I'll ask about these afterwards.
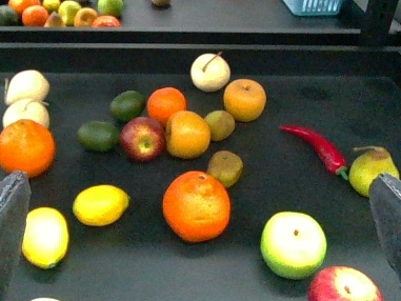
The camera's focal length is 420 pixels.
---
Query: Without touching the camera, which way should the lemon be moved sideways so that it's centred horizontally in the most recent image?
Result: Right.
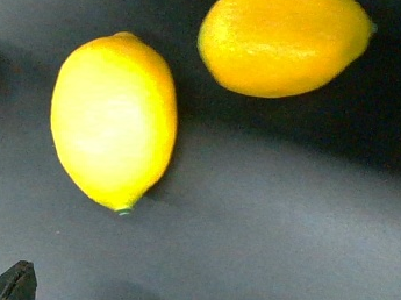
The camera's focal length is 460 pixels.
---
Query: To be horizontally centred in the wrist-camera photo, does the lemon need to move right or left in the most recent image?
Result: Right.
